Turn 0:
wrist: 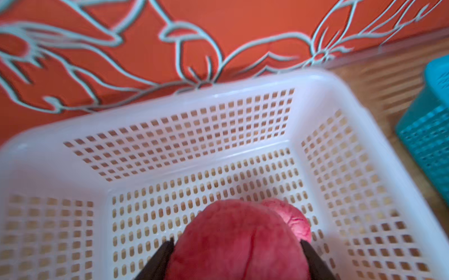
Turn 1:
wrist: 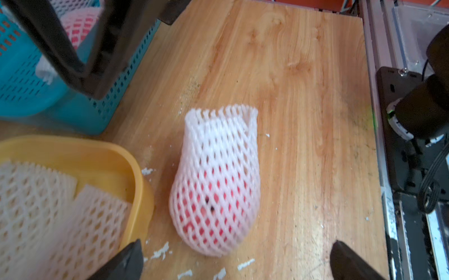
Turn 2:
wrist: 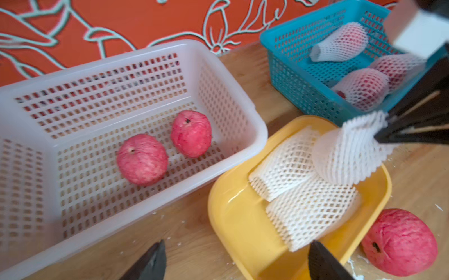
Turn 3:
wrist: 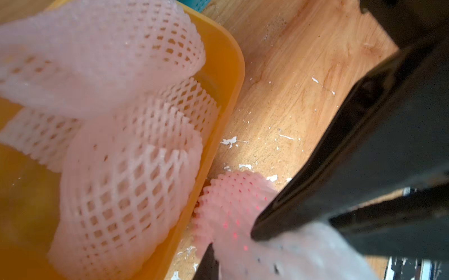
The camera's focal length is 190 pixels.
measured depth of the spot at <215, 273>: 7.7 cm
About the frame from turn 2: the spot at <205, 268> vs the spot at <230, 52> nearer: The spot at <205, 268>
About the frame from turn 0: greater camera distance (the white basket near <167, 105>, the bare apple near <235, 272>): The white basket
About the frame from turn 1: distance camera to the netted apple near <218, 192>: 13.7 cm
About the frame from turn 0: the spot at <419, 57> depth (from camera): 35.9 cm
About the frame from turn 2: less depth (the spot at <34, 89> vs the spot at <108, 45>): The spot at <34, 89>
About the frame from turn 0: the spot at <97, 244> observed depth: 23.2 cm
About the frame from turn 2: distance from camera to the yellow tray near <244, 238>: 26.8 cm
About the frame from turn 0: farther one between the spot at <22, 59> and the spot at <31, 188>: The spot at <22, 59>
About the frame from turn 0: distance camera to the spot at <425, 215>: 14.4 cm
